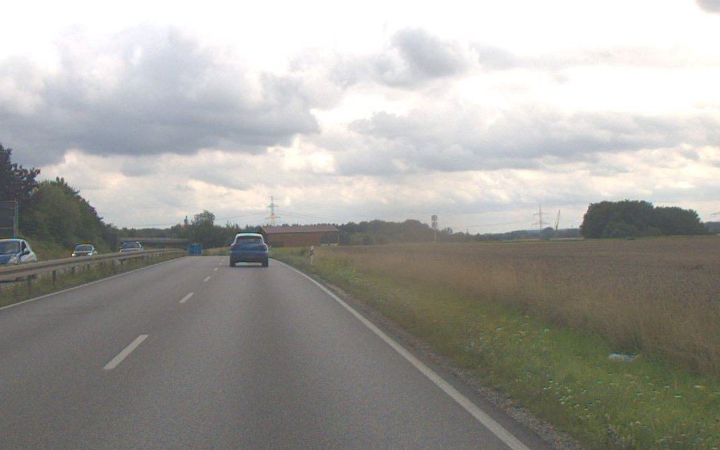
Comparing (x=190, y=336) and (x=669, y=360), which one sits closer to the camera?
(x=669, y=360)

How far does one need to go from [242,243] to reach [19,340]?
1466 inches

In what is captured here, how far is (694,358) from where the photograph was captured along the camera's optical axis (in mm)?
14111

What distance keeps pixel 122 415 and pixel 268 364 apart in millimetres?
3860

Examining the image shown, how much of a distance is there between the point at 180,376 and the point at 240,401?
1.92 metres

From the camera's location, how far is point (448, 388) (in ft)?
35.8

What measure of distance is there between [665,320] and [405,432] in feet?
27.8

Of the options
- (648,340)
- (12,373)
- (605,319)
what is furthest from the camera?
(605,319)

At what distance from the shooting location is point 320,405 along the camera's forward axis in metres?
9.81

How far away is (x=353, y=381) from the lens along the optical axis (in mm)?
11342

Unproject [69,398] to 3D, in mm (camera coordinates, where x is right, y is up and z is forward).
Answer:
(-2678, -1524, 9888)

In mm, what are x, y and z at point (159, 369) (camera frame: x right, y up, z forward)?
(-2247, -1544, 12105)

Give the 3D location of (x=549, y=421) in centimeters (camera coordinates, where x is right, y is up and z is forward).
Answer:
(159, -157, 924)

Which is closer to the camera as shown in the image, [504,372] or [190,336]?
[504,372]

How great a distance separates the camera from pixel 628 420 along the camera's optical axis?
8.73 metres

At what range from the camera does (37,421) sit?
875 centimetres

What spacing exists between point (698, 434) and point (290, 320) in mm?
12011

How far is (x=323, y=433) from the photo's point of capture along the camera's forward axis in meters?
8.34

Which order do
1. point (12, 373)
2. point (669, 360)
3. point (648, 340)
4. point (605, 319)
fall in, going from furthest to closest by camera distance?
point (605, 319) > point (648, 340) > point (669, 360) > point (12, 373)

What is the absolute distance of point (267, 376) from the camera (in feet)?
38.5

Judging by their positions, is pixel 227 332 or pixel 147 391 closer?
pixel 147 391

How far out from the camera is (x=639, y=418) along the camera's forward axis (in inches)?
334

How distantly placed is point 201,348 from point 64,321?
17.5 feet
